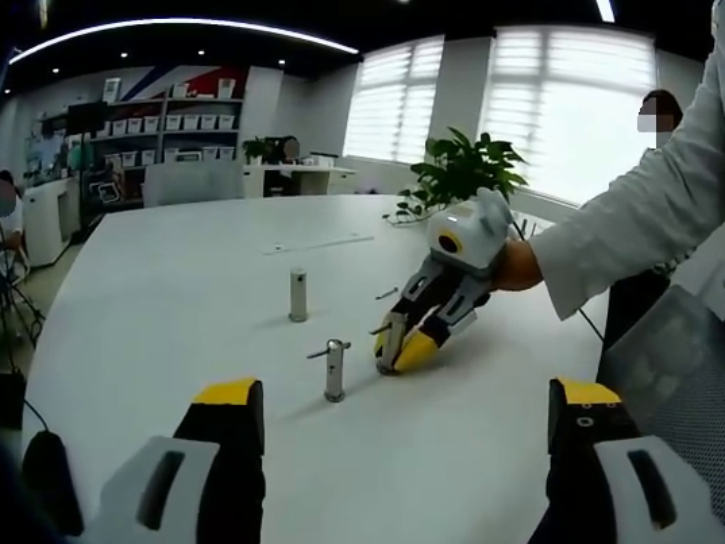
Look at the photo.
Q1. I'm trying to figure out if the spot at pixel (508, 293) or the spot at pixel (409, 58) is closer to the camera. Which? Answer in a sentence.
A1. Of the spot at pixel (409, 58) and the spot at pixel (508, 293), the one nearer the lens is the spot at pixel (508, 293).

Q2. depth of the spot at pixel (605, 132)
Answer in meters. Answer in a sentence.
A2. In this image, the depth of the spot at pixel (605, 132) is roughly 1.487 meters.

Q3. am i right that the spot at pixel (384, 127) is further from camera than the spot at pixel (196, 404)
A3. yes

